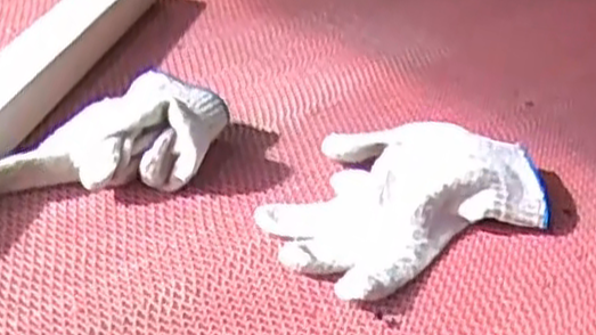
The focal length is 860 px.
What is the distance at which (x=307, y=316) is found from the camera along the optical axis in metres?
0.45

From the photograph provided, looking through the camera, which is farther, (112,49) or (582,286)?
(112,49)

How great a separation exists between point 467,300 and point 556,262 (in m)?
0.07

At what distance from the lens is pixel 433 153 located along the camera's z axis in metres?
0.52

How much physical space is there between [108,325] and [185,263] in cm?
5.7

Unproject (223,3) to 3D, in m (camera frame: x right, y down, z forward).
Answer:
(-0.061, -0.136, 0.715)

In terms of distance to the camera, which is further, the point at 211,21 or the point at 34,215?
the point at 211,21

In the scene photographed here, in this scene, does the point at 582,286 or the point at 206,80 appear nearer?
the point at 582,286

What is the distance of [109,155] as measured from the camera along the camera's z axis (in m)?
0.50

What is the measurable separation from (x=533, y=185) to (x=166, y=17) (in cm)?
33.5

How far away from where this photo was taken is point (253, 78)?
63.0 centimetres

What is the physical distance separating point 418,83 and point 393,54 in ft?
0.14

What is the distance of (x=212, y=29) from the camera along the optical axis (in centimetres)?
68.3

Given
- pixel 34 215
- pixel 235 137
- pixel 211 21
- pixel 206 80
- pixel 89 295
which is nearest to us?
pixel 89 295

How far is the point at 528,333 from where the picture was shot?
44.6cm

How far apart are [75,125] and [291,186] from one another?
134 millimetres

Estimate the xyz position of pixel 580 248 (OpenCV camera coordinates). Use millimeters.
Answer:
(168, 48, 504)

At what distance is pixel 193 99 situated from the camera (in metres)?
0.54

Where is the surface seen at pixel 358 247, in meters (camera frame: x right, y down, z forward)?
(0.033, 0.044, 0.472)

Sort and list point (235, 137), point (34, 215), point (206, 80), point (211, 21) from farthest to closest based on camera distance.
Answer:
point (211, 21) → point (206, 80) → point (235, 137) → point (34, 215)

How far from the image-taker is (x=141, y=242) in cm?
48.5

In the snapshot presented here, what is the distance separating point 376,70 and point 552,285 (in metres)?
0.24

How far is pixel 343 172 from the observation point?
21.31 inches
